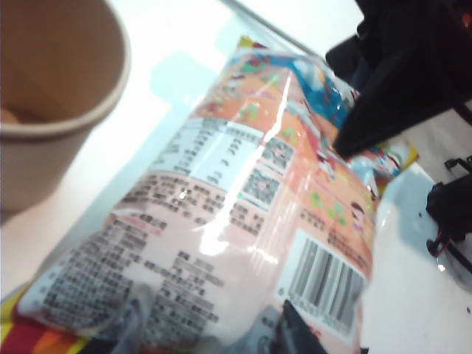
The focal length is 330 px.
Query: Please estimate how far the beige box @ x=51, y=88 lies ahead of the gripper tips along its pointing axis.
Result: The beige box @ x=51, y=88: 10cm.
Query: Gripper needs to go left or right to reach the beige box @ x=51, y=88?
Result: Hmm, left.
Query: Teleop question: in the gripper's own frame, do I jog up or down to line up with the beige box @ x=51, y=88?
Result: You'd move up.
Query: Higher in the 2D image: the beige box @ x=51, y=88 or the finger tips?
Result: In the 2D image, the beige box @ x=51, y=88 appears higher than the finger tips.
